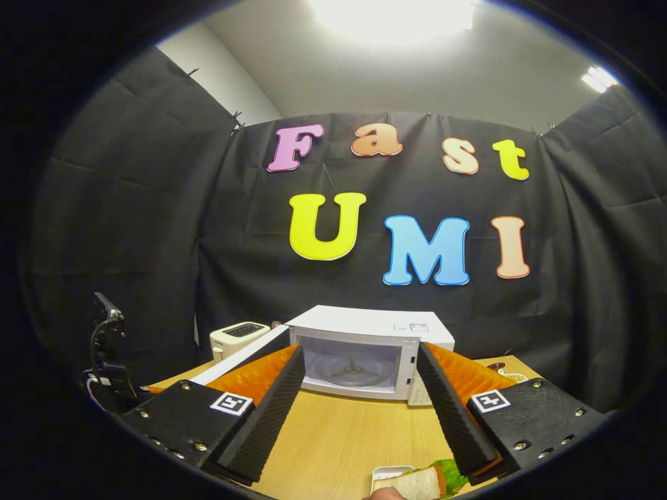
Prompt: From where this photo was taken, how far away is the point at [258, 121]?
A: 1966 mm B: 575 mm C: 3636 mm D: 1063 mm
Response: A

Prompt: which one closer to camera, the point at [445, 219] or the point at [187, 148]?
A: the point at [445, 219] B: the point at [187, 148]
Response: A

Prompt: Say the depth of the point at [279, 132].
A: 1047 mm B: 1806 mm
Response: A

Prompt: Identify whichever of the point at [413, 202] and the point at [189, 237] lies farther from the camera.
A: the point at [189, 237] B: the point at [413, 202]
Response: A

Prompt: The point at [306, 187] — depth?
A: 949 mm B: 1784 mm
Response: A

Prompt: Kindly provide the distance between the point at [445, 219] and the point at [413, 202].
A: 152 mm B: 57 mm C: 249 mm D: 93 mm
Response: A

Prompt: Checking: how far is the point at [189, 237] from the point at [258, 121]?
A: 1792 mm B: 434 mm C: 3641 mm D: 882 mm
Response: A

